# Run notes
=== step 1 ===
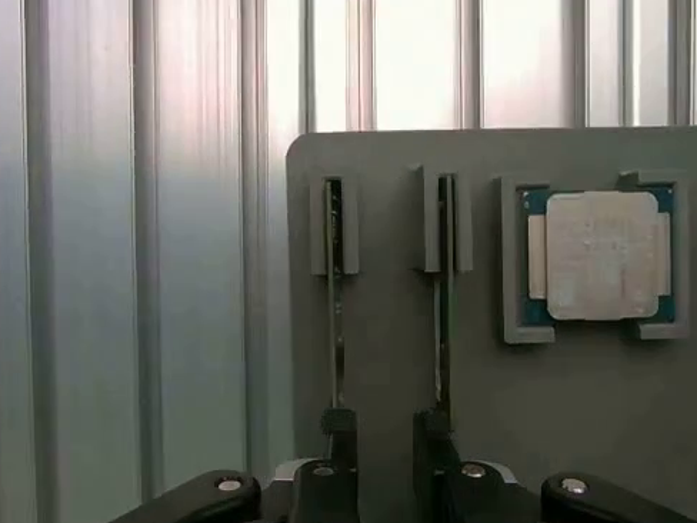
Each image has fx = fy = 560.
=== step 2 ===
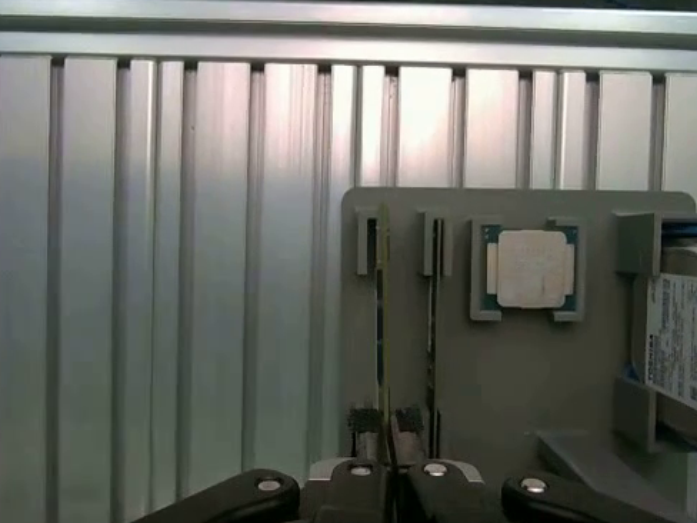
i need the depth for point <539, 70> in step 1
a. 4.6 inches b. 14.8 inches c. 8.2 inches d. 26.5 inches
c
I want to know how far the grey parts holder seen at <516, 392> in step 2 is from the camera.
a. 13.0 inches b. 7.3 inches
a
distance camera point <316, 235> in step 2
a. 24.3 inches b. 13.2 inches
b
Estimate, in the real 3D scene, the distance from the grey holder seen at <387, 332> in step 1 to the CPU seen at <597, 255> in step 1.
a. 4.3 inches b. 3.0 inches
b
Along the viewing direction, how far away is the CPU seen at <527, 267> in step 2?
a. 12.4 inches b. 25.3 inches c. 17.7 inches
a
